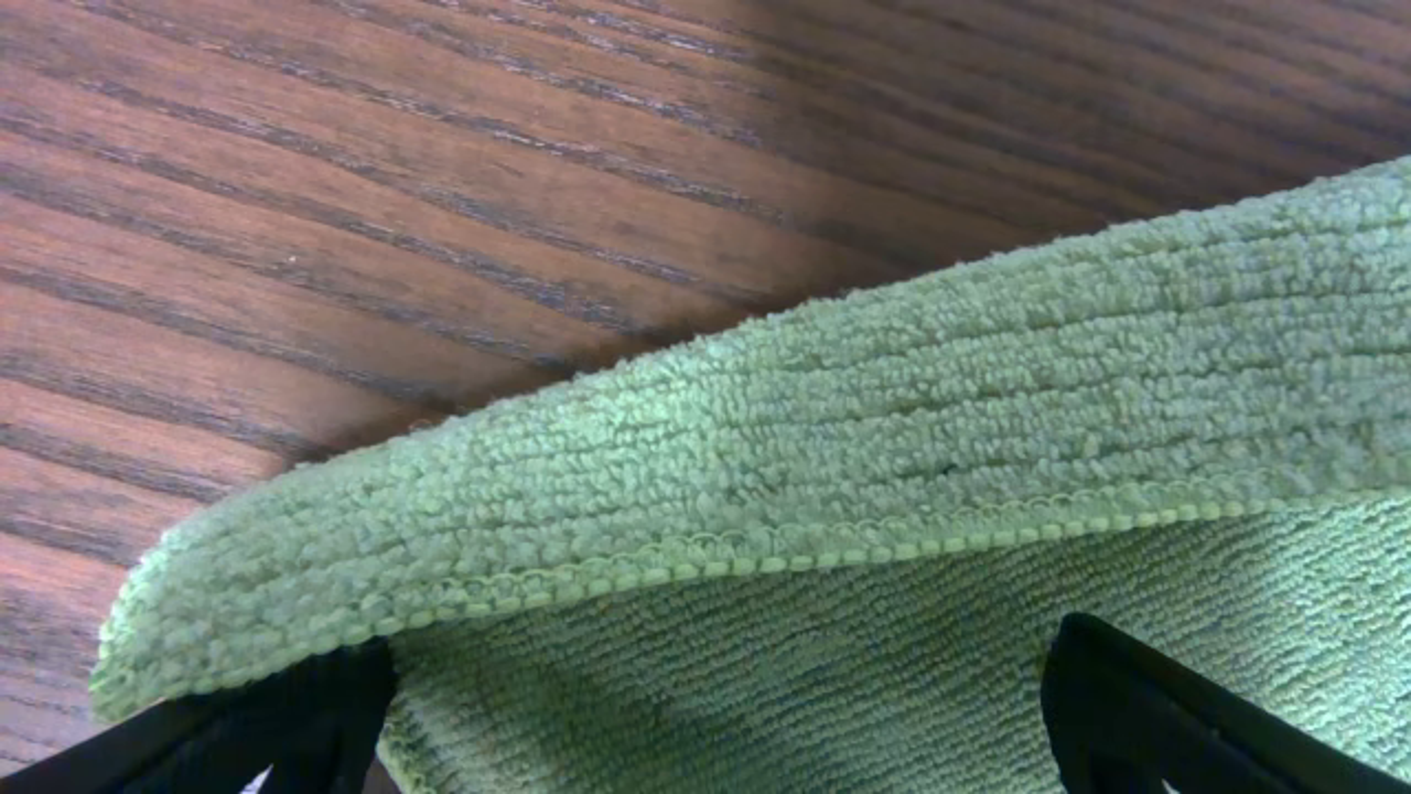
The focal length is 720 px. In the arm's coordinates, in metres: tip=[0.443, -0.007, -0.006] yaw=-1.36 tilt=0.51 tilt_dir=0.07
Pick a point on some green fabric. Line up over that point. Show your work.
Green fabric: at (614, 618)
Going straight down, the gripper lands at: (702, 640)
Offset right in the image ~ -0.012 m
Offset up in the image ~ 0.003 m
Image right, in the arm's axes = (cos(yaw), sin(yaw)) = (cos(-1.36), sin(-1.36)) = (0.209, -0.978)
Image up, in the arm's axes = (-sin(yaw), cos(yaw)) = (0.978, 0.209)
Move = offset right * image right + offset up * image up = -0.012 * (0.209, -0.978) + 0.003 * (0.978, 0.209) = (0.000, 0.012) m
New position = tip + move = (0.443, -0.007) + (0.000, 0.012) = (0.443, 0.005) m
Distance to move = sqrt(0.000**2 + 0.012**2) = 0.012 m
Lined up to begin with (within 0.02 m)? 0.012 < 0.02, so yes
